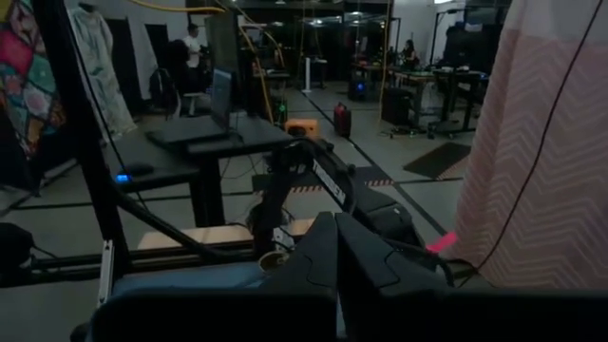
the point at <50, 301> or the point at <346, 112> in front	The point at <50, 301>
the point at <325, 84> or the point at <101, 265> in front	The point at <101, 265>
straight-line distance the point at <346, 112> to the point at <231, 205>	2.4 m
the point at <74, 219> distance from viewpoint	2.5 m
